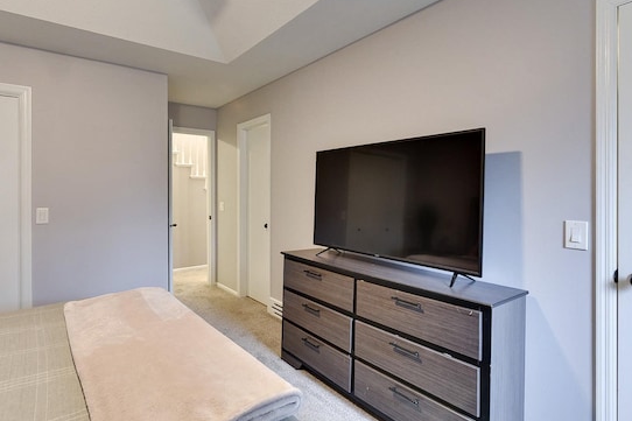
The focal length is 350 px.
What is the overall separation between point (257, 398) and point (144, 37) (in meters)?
2.71

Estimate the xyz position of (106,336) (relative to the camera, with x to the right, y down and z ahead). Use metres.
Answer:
(-0.87, 0.52, 1.43)

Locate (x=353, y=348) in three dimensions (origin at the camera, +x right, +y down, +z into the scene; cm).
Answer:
(22, 82, 214)

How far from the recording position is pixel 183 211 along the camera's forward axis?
5.80m

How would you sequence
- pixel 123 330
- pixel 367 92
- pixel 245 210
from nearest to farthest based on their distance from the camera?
pixel 123 330 → pixel 367 92 → pixel 245 210

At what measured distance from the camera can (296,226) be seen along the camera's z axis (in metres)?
3.37

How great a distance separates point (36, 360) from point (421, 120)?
226 centimetres

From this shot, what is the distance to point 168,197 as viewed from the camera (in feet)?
11.4

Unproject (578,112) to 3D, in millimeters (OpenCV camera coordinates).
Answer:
(1168, -438, 1635)

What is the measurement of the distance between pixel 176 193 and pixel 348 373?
14.9ft

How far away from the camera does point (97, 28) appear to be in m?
2.42

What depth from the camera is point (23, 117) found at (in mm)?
2648

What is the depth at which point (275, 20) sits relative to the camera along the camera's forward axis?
238 cm

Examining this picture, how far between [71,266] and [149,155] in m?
1.16

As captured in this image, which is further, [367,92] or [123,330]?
[367,92]

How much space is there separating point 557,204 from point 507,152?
0.35 meters

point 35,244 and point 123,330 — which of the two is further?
point 35,244

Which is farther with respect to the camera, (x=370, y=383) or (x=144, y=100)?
(x=144, y=100)

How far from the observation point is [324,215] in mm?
2717

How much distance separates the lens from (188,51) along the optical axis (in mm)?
2844

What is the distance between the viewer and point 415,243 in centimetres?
202

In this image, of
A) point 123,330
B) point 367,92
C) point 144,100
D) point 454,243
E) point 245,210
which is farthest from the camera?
point 245,210

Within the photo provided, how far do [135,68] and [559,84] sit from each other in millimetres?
3221
